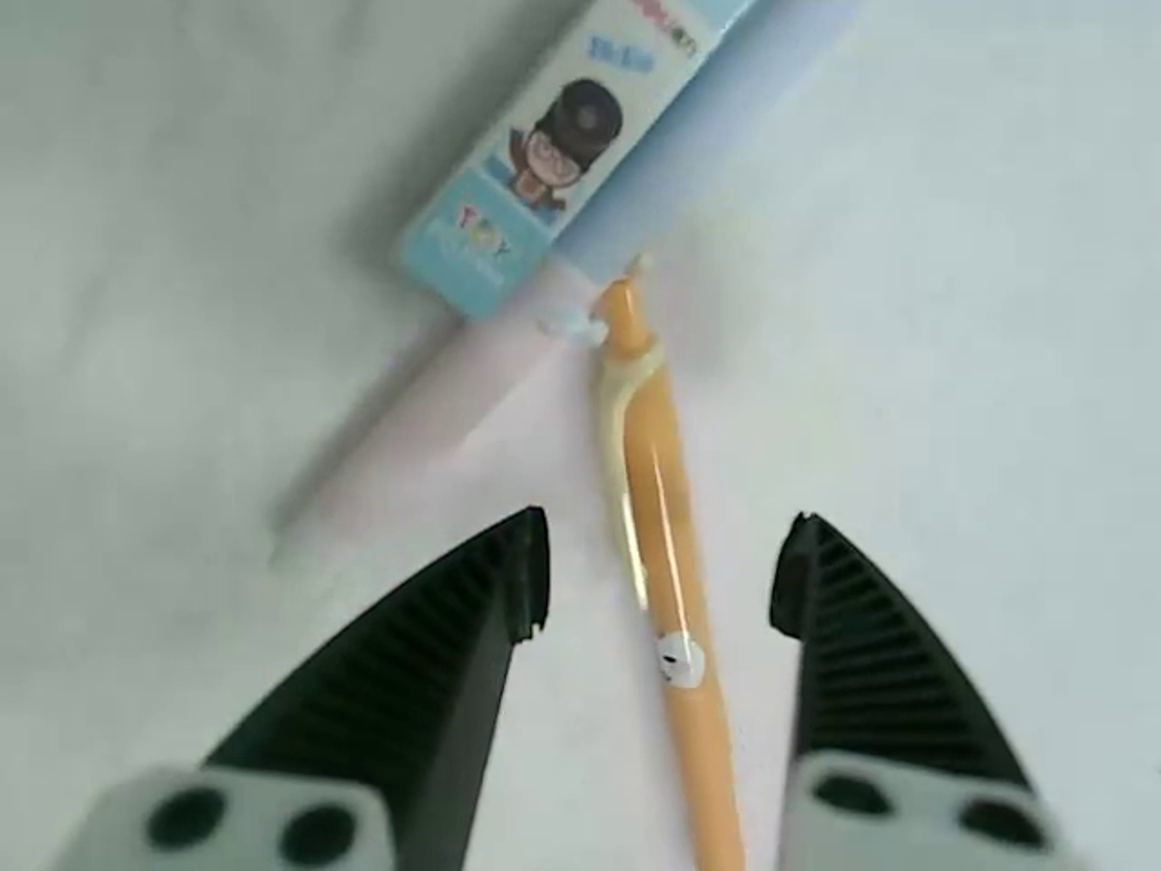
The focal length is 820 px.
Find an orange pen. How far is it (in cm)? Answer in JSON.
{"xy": [668, 581], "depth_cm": 15.5}
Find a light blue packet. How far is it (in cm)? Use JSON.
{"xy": [610, 127], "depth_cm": 11.2}
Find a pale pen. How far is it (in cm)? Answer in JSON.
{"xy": [410, 456], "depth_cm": 13.5}
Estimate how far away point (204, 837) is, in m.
0.073
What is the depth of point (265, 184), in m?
0.133
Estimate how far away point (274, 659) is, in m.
0.156
